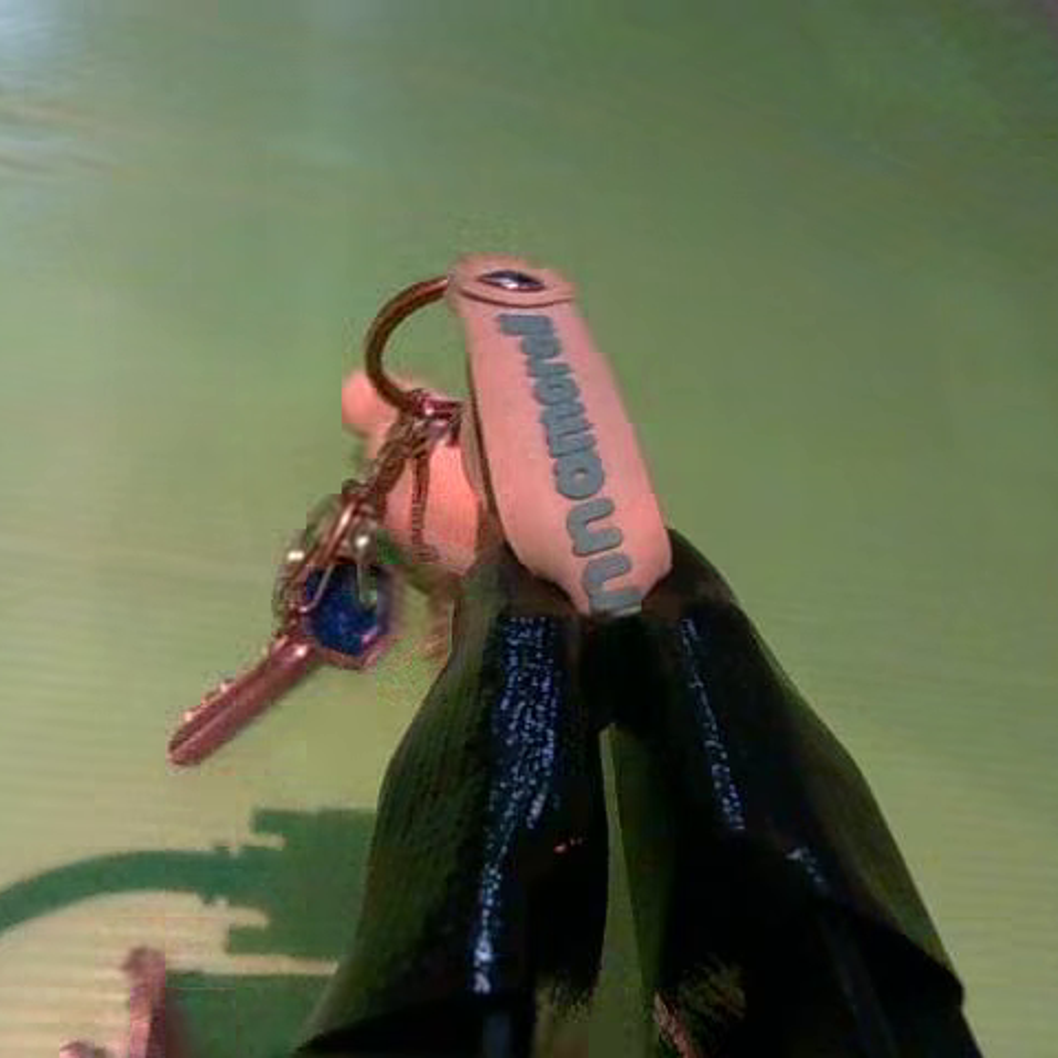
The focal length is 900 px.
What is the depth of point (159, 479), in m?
0.17
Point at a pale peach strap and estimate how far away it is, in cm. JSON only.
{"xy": [569, 483], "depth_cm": 8.9}
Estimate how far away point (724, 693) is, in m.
0.07
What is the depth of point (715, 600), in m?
0.08
